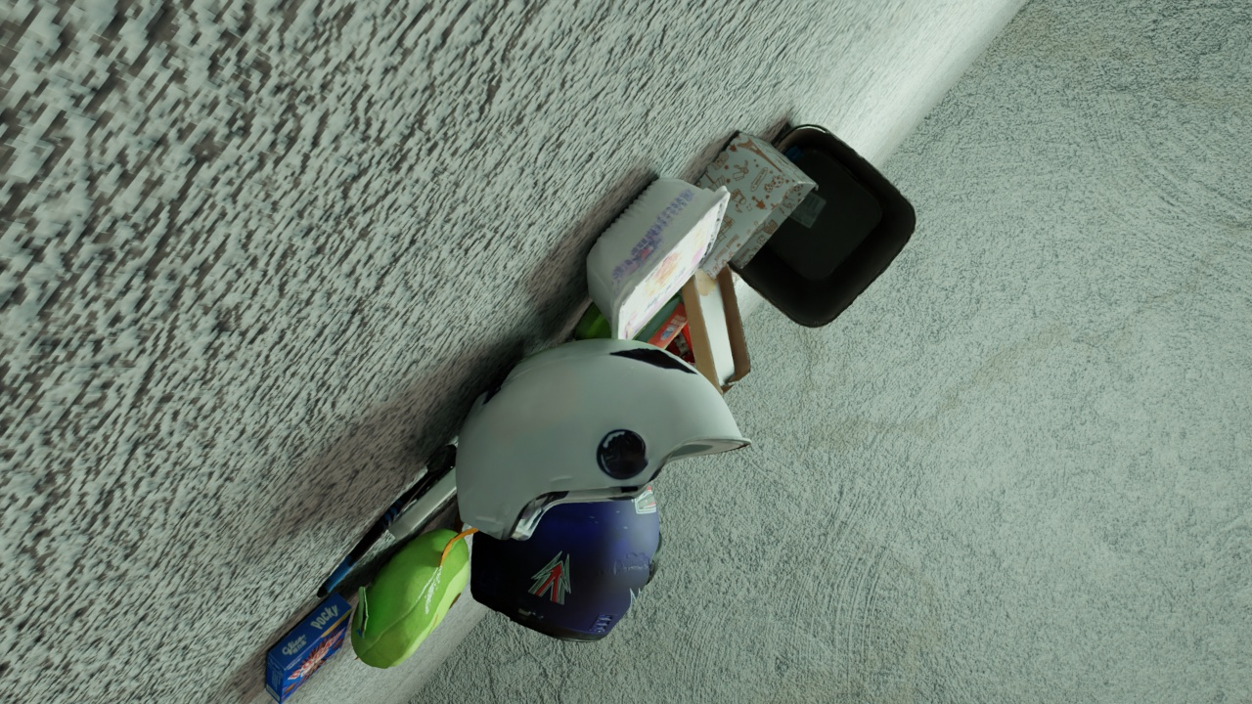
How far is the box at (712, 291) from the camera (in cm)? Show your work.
Endpoints: (773, 146), (694, 362)
Actual size ~ 24.6 cm
Size in the image = sqrt((773 - 694)**2 + (362 - 146)**2) = 230 px
Focal length ~ 900 px
Depth = focal length * actual size / size in the image = 900 * 24.6 / 230 = 96.3 cm
